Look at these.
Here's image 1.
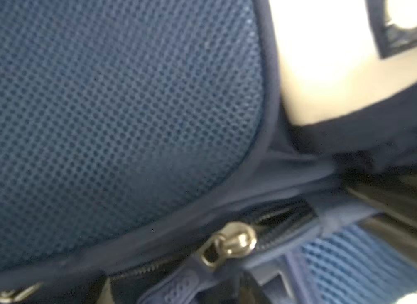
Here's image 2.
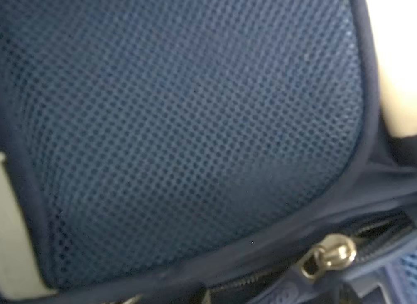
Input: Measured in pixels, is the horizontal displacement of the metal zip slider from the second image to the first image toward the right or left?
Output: left
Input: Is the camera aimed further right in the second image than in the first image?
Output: no
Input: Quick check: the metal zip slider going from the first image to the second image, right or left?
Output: right
